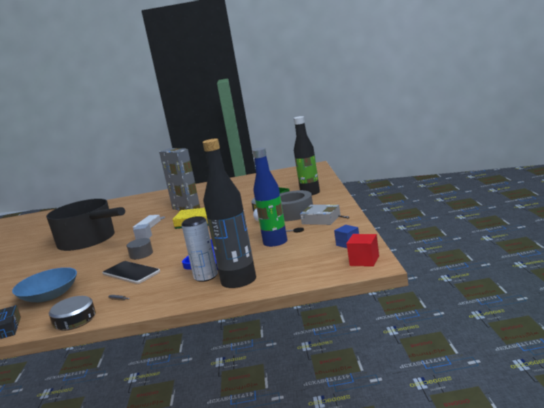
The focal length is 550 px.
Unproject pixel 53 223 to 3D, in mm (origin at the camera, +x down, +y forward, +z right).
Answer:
(53, 1513, -598)

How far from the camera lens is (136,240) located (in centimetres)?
141.4

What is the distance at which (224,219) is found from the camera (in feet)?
3.556

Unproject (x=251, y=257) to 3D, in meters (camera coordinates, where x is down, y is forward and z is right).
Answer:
(0.110, 1.137, -0.043)

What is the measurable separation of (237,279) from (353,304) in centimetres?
177.2

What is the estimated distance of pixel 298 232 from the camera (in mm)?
1367

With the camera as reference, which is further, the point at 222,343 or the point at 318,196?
the point at 222,343

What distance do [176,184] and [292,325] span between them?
4.154ft

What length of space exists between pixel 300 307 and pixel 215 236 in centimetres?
182.6

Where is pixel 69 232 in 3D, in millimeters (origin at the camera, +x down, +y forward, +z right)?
(77, 1507, -553)

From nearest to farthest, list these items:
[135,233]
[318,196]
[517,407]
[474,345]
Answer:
[135,233]
[318,196]
[517,407]
[474,345]

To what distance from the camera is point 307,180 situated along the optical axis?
162.6cm

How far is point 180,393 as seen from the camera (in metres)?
2.322

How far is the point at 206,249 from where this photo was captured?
1.165m

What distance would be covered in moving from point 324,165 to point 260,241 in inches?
26.36

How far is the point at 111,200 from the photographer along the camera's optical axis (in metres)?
1.974

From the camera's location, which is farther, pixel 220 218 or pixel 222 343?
pixel 222 343

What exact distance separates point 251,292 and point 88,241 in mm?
635

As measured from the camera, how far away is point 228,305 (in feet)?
3.496

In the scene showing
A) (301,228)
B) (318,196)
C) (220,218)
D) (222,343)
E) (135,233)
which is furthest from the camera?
(222,343)

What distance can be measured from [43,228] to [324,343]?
133.1cm

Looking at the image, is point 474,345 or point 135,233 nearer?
point 135,233

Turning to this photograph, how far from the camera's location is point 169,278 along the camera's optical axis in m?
1.232
